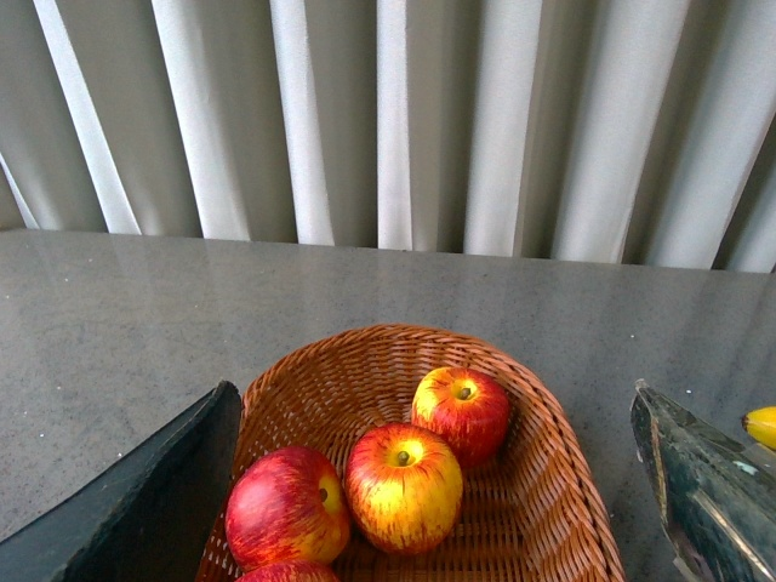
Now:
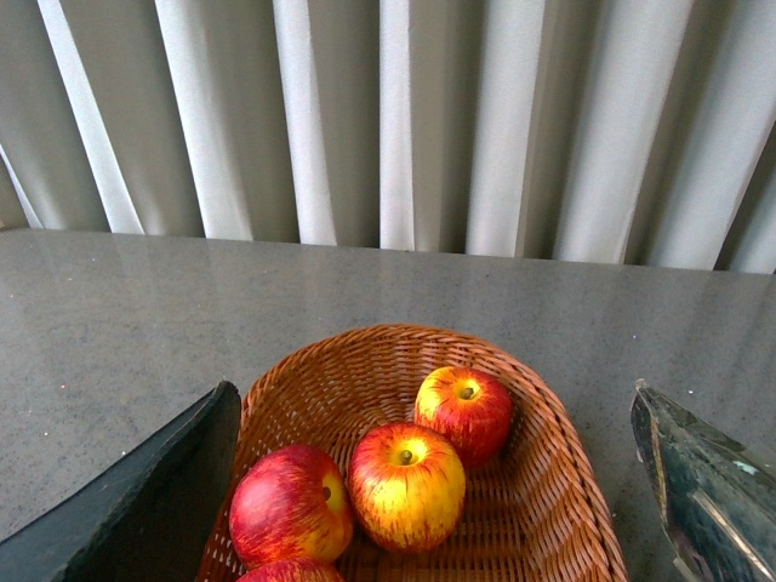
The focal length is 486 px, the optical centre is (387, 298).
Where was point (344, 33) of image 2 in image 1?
[341, 32]
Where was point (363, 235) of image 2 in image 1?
[360, 235]
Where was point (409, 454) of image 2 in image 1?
[406, 455]
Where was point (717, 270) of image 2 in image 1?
[715, 270]
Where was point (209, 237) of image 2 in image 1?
[206, 237]
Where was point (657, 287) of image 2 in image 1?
[655, 287]
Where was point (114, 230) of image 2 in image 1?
[111, 231]
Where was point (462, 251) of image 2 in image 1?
[460, 251]
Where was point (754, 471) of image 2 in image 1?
on the gripper
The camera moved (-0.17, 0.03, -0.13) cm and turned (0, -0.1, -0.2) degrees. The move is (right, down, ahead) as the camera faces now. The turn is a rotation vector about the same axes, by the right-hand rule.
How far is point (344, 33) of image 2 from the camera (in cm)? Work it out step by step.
Same point in image 1: (341, 32)
Lens distortion: small
Corrected for the turn = (341, 32) rotated by (0, 0.1, 0.2) degrees = (343, 32)
Shift in x = 343 − 344 = -1 px, too small to triangulate
Depth ≈ 56.9 cm
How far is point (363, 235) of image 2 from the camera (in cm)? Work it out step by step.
Same point in image 1: (360, 235)
Lens distortion: small
Corrected for the turn = (360, 235) rotated by (0, 0.1, 0.2) degrees = (361, 235)
Shift in x = 361 − 363 = -2 px, too small to triangulate
Depth ≈ 74.1 cm
